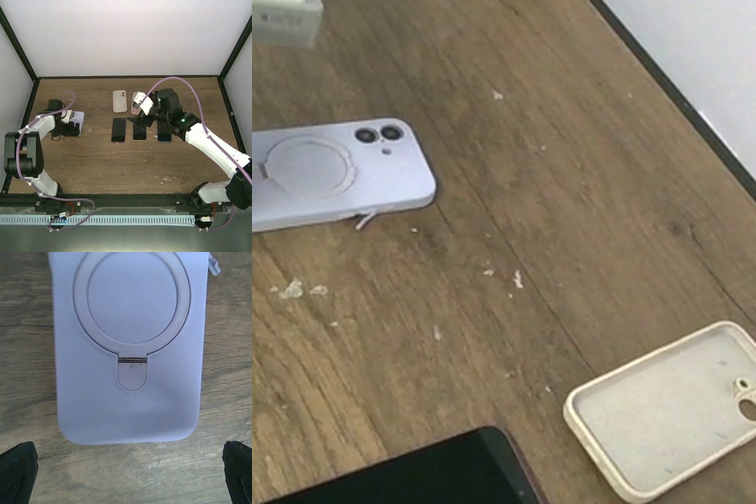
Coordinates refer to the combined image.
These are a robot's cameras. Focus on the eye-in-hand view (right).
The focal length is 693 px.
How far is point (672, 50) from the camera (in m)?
0.66
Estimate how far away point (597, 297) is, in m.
0.46
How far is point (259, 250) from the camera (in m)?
0.41
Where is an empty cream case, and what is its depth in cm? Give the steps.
Pixel: (682, 409)
Edge pixels: (648, 353), (715, 461)
Apparent span = √((715 − 648)² + (461 − 353)²) = 127 px
Physical span ≈ 7.8 cm
Distance from the camera = focal length × physical span / apparent span = 693 × 7.8 / 127 = 42.6 cm
